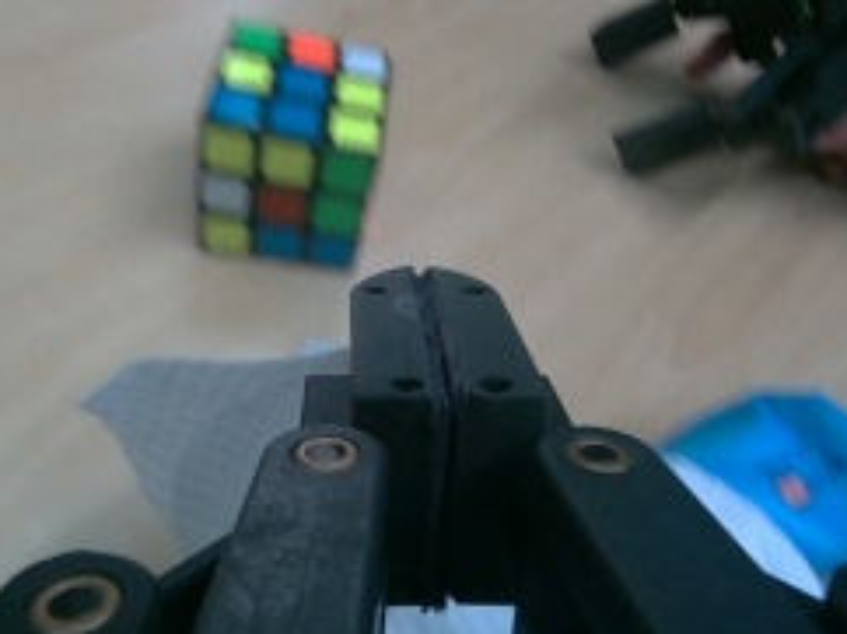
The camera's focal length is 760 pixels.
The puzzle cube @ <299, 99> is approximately 55 mm in width.
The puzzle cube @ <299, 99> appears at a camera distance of 239 mm.
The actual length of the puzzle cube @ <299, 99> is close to 78 mm.
